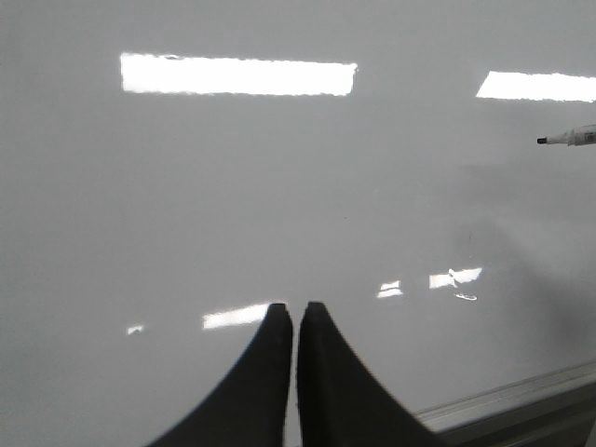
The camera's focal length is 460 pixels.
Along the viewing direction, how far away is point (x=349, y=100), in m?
about 0.404 m
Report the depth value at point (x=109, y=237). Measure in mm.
about 299 mm
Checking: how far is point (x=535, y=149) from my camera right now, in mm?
about 487 mm
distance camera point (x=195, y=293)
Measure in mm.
about 312 mm
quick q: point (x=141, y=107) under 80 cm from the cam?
yep
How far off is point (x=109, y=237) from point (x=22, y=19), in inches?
about 6.2 in
